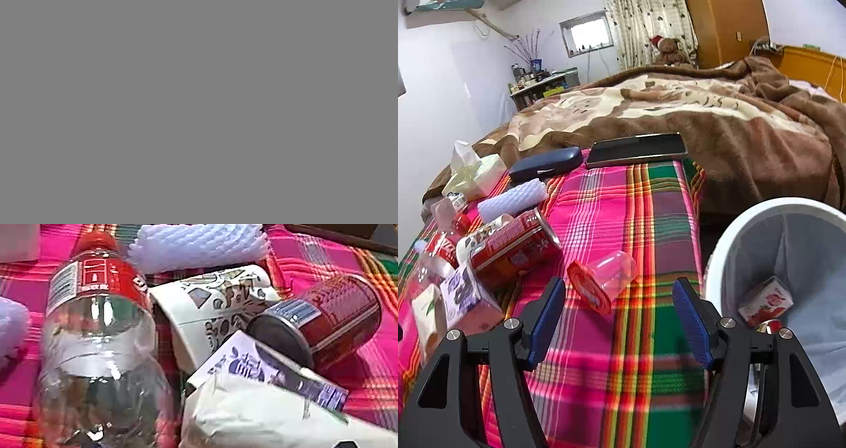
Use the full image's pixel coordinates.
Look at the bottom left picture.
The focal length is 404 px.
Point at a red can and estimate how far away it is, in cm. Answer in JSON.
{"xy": [325, 316], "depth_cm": 22.0}
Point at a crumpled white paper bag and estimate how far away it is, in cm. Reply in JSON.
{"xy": [279, 441], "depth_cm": 13.9}
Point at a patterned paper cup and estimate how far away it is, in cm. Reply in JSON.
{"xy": [214, 303], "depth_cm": 23.2}
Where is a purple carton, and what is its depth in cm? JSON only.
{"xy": [266, 368], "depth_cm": 20.0}
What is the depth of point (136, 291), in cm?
19.2
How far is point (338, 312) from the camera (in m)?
0.226
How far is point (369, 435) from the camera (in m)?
0.143
